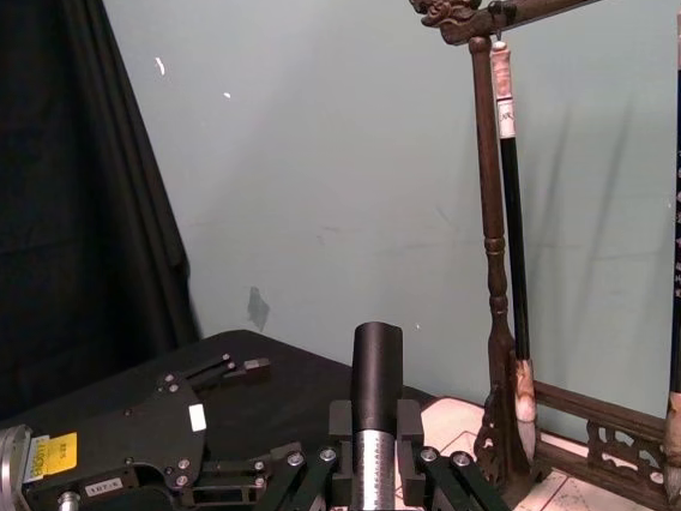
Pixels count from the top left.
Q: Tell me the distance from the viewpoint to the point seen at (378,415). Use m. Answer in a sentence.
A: The distance between the camera and the point seen at (378,415) comes out to 0.157 metres.
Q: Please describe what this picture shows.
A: The picture shows a gripper holding a cylindrical object with a black upper part and a silver, marked lower part, with another robotic gripper at the left and a dark carved stand with hanging brushes at the right, before a pale wall and a black curtain.
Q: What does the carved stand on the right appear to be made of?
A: Dark brown wood.
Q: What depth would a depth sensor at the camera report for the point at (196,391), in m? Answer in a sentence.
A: The point at (196,391) lies at roughly 0.316 metres from the camera.
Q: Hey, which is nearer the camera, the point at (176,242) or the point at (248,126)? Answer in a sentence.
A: Between the point at (248,126) and the point at (176,242), the nearer to the camera turns out to be the point at (248,126).
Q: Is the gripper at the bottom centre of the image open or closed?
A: Closed around a cylindrical object.
